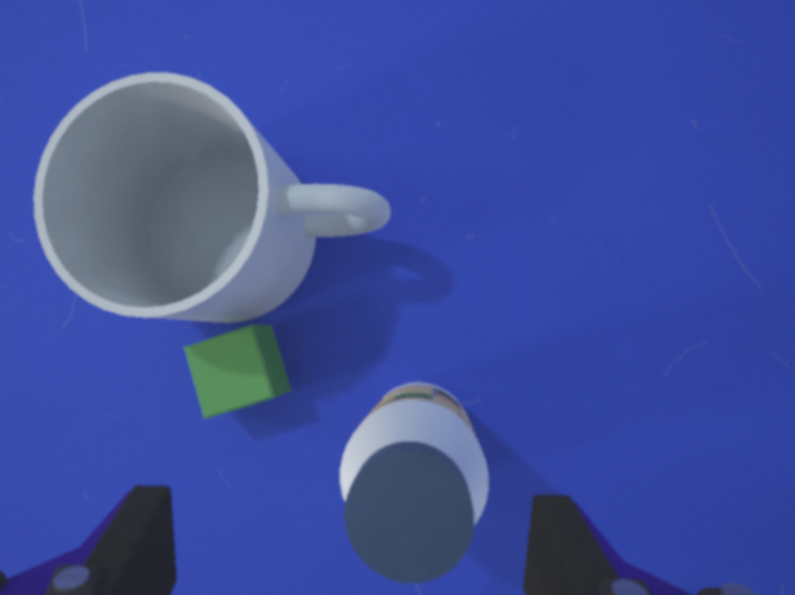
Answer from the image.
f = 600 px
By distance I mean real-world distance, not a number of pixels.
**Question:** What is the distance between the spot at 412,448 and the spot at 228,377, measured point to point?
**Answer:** 11.7 centimeters.

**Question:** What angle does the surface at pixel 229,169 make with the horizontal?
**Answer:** 0°.

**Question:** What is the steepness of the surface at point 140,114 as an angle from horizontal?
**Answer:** 90°.

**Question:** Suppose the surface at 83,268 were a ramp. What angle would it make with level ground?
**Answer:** 90°.

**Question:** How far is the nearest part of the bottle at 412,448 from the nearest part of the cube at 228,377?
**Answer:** 3.7 centimeters.

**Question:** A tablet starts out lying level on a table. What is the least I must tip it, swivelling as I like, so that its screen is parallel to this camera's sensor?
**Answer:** 5°.

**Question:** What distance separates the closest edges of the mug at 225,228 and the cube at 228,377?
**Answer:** 0.6 centimeters.

